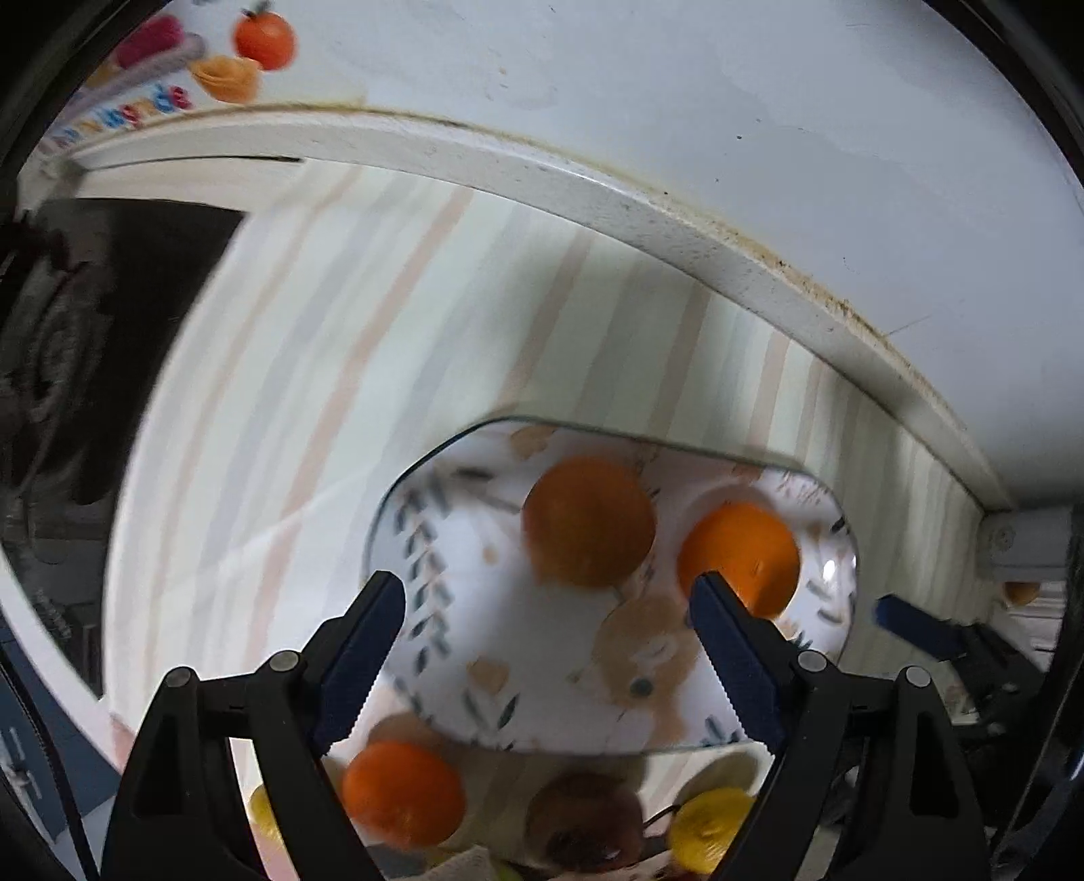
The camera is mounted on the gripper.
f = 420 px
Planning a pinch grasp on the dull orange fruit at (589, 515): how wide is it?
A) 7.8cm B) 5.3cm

B)

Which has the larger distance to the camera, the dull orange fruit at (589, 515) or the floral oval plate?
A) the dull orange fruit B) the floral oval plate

B)

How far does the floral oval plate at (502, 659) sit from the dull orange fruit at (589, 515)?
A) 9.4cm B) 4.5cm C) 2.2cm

A)

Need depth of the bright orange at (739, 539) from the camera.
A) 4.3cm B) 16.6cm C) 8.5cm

B)

